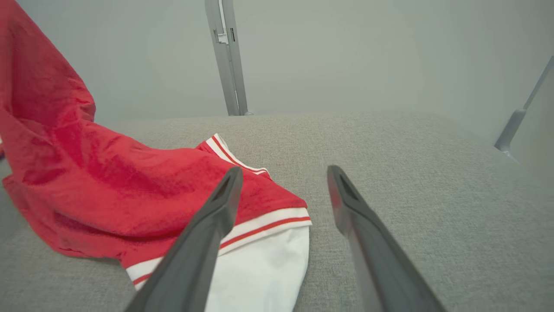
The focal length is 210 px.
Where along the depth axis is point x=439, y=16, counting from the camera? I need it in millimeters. Depth: 570 millimeters.
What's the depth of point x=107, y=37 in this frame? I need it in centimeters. Point x=107, y=37 sits about 62.7 centimeters away.
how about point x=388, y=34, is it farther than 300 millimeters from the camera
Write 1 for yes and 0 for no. 1
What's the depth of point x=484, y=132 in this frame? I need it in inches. 29.6 inches or so.
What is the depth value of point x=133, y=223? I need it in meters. 0.175 meters from the camera.
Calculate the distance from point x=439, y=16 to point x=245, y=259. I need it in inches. approx 30.7 inches
